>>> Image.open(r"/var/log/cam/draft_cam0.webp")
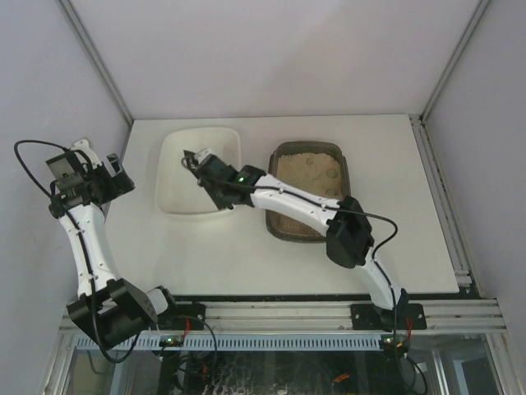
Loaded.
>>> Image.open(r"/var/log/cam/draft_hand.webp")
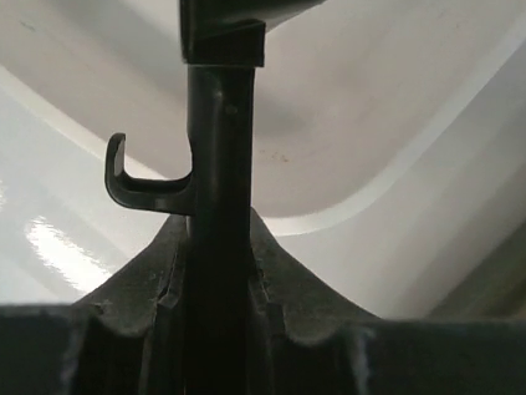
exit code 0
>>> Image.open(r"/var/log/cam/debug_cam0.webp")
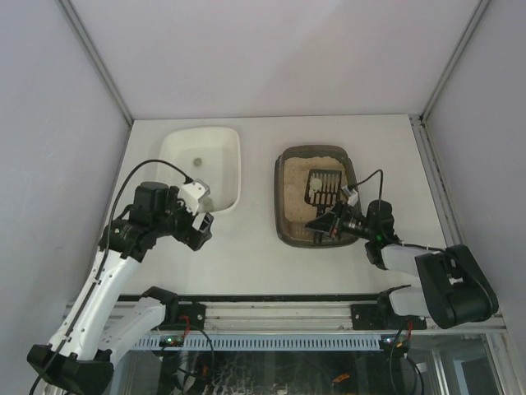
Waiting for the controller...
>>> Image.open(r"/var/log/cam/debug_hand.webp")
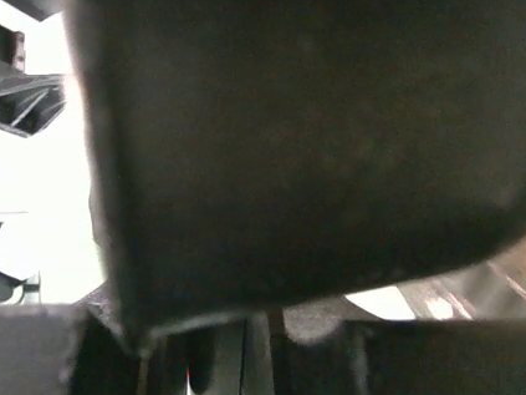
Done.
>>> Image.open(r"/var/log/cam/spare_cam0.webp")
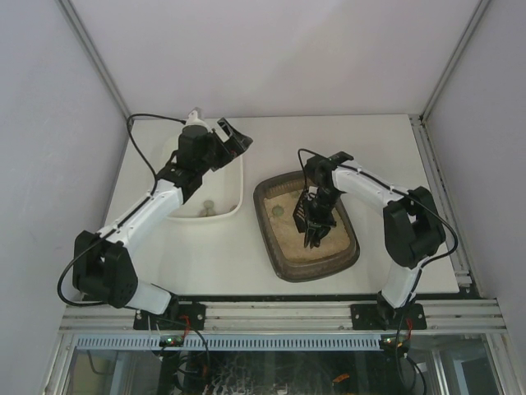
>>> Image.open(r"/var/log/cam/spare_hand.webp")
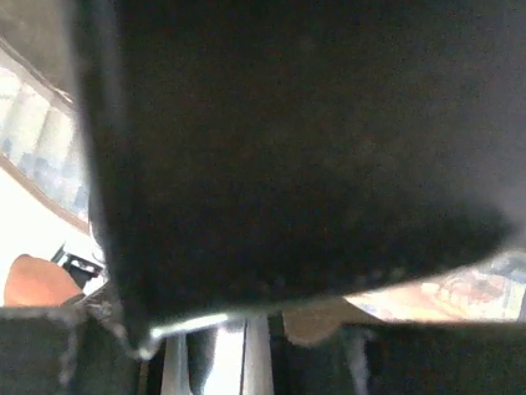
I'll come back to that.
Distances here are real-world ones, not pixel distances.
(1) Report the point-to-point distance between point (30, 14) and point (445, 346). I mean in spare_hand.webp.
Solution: About 19.2 centimetres, straight-line.
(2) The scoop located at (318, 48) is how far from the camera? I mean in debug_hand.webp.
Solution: The scoop located at (318, 48) sits about 4.0 centimetres away.
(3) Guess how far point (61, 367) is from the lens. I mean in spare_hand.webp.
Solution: That's 3.6 centimetres.
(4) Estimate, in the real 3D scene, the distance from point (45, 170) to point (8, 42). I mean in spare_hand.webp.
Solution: Roughly 5.1 centimetres in a straight line.
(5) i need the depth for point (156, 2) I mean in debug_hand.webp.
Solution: 3.6 centimetres.
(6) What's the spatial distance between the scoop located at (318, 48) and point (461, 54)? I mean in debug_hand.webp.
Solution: About 1.3 centimetres, straight-line.
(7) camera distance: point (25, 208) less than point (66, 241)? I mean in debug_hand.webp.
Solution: no
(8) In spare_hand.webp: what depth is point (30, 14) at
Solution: Maybe 17.7 centimetres.
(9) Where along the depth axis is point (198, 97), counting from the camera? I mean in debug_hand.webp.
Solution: It's 4.1 centimetres away.
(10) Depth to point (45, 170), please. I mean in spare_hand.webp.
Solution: Approximately 18.6 centimetres.
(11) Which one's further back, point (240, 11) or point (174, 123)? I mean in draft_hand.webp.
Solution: Point (174, 123) lies farther out.
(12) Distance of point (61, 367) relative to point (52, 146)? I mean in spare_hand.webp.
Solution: Approximately 17.4 centimetres.
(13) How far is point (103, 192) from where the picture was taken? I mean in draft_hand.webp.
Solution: Somewhere near 27.4 centimetres.
